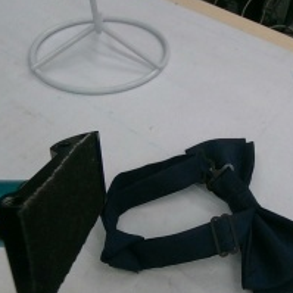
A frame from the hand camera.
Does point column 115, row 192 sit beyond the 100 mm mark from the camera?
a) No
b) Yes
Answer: b
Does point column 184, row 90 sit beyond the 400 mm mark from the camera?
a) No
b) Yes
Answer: a
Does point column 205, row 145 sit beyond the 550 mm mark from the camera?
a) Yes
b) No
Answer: b
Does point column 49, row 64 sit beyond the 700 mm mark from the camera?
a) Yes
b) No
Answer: b
